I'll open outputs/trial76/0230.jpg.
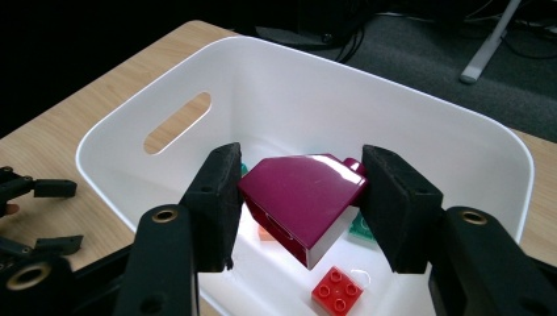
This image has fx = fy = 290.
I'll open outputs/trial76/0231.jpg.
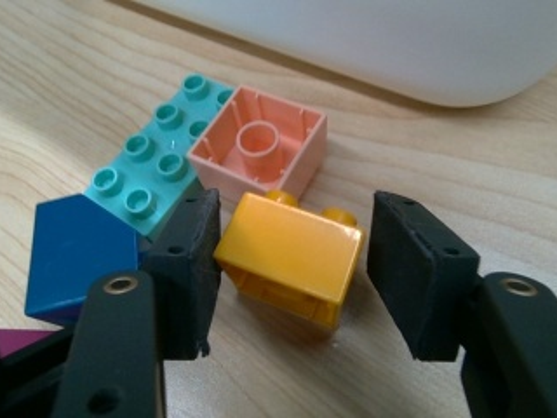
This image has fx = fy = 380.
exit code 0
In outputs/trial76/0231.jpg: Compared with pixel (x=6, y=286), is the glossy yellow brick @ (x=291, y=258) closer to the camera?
yes

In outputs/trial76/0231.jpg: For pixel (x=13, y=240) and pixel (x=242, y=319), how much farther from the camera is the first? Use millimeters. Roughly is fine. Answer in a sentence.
Pixel (x=13, y=240) is farther by 21 mm.

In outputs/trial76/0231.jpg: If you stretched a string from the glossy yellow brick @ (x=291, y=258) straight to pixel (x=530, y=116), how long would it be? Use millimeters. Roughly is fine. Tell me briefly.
About 110 mm apart.

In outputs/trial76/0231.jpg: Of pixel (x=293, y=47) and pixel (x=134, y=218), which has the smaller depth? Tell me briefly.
Closer: pixel (x=134, y=218)

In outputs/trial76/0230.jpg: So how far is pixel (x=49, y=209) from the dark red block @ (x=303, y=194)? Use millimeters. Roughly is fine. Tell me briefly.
Approximately 392 mm.

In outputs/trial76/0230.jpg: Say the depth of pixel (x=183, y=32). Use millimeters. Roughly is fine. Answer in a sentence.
Pixel (x=183, y=32) sits about 571 mm away.

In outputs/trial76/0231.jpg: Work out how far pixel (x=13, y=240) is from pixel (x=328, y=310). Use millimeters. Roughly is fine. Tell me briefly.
approx 120 mm

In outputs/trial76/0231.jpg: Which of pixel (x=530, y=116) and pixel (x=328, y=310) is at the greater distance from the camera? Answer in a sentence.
Pixel (x=530, y=116) is further.

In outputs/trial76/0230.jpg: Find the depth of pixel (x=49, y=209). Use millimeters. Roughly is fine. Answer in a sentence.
Pixel (x=49, y=209) sits about 350 mm away.

